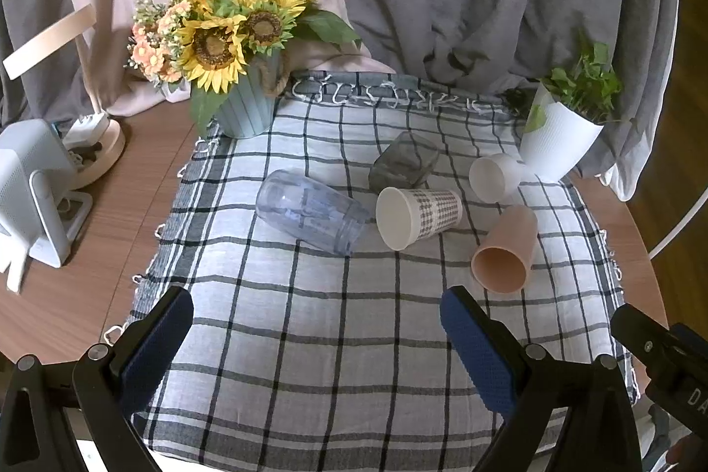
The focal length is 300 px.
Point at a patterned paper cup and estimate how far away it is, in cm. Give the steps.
Position in the image: (411, 216)
Edge pixels: (417, 240), (420, 189)
Apparent size = sqrt((420 - 417)**2 + (240 - 189)**2) = 51 px
True size ~ 5.8 cm
Distance = focal length * true size / apparent size = 300 * 5.8 / 51 = 34.1 cm
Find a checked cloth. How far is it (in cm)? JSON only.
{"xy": [315, 367], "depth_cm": 27.7}
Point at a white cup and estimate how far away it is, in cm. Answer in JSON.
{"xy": [495, 176], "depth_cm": 37.7}
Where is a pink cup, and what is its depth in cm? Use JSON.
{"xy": [501, 263], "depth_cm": 33.4}
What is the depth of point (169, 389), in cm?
25.1
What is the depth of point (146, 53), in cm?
28.4
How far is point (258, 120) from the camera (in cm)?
48.1
